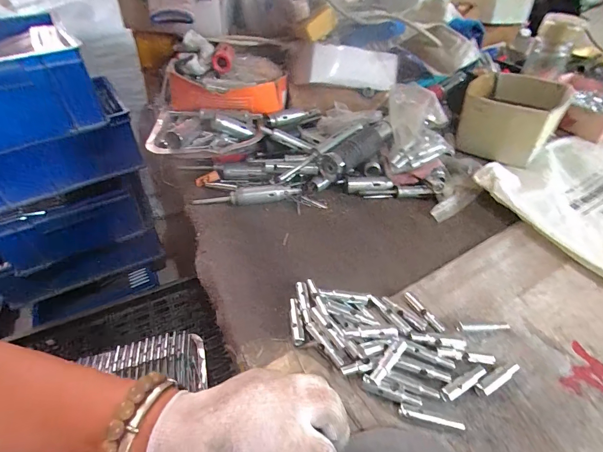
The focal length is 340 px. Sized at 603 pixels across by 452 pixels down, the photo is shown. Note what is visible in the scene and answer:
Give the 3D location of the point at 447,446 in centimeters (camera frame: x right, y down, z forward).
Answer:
(11.5, 17.4, 26.6)

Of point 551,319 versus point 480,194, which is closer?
point 551,319

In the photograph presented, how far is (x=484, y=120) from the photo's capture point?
56.6 cm

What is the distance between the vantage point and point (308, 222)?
47.5cm

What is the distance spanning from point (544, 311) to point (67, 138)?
84.0cm

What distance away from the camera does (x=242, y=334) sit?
34.0 centimetres

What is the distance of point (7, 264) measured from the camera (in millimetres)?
836

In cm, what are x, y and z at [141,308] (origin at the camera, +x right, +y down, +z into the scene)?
(-36.1, 18.5, 76.2)

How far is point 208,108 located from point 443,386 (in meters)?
0.501

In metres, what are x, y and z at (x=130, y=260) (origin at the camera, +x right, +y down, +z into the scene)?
(-0.489, 0.099, 0.964)

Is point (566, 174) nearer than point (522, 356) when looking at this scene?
No

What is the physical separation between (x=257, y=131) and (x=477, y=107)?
1.201ft

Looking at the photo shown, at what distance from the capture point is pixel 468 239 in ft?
1.492

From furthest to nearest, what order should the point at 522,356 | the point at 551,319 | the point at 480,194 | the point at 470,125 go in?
the point at 470,125 → the point at 480,194 → the point at 551,319 → the point at 522,356

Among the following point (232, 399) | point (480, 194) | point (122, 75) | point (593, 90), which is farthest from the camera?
point (122, 75)

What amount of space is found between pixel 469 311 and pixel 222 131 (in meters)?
0.417

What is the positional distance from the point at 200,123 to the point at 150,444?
45.9 centimetres

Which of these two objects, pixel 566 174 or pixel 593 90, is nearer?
pixel 566 174

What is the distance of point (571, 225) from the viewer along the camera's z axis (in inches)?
18.06

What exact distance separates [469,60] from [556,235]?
342 millimetres

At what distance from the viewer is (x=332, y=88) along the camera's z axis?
0.619m

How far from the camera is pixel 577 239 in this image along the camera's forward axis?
440mm

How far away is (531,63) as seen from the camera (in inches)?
25.92
